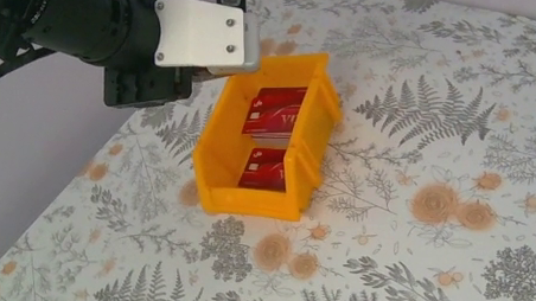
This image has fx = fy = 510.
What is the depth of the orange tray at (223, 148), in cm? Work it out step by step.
True span ≈ 18.5 cm
Edges: (243, 214), (292, 55)
Span in pixels = √((292 - 243)² + (214 - 55)²) = 166 px
Depth = focal length · true span / span in pixels = 510 · 18.5 / 166 = 56.8 cm
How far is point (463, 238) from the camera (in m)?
0.466
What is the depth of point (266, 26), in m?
0.756
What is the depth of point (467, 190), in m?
0.491
